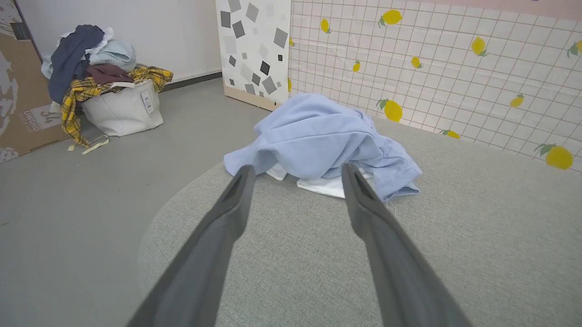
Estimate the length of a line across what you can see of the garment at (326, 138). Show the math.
True span ≈ 10.8 cm
Edges: (320, 179), (333, 101)
Apparent span = sqrt((333 - 320)^2 + (179 - 101)^2) = 79 px
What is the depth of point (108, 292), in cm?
51.8
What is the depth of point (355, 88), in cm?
101.7
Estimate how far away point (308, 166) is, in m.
0.28
